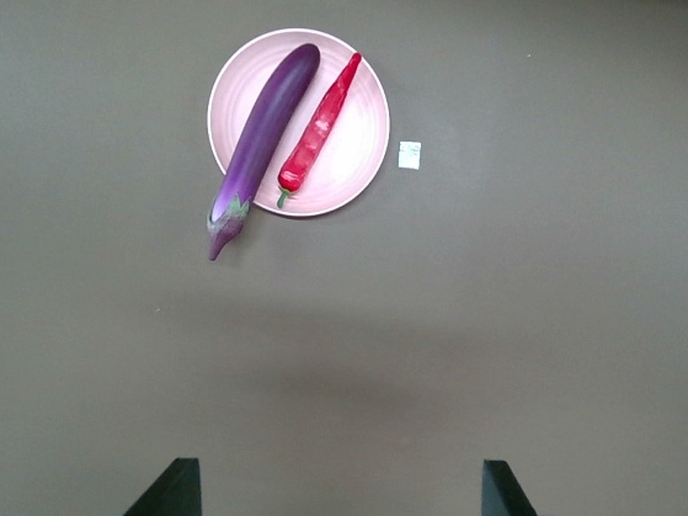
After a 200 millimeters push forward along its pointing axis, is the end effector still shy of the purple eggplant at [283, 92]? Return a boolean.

True

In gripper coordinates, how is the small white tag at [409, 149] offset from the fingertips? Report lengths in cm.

Measured from the fingertips in the gripper's own frame, the small white tag at [409, 149] lies 5.1 centimeters right, 18.9 centimeters up and 40.2 centimeters forward.

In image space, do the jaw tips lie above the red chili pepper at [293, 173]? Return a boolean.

False.

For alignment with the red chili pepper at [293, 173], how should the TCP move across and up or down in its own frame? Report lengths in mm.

In gripper coordinates, pointing the fingers straight at the red chili pepper at [293, 173] calls for a shift of 77 millimeters left and 158 millimeters up.

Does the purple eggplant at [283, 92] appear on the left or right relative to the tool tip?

I'm going with left.

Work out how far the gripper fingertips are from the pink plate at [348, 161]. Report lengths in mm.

It's 433 millimeters.

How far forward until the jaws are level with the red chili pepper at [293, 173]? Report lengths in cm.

Roughly 37.2 centimeters ahead of the tips.

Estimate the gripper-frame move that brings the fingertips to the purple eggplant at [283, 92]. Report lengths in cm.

Measured from the fingertips in the gripper frame, the purple eggplant at [283, 92] lies 8.4 centimeters left, 23.9 centimeters up and 35.8 centimeters forward.

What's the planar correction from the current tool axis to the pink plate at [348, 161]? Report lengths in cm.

To line the gripper up with the pink plate at [348, 161] in its own frame, it should move 1.8 centimeters left and 17.4 centimeters up.

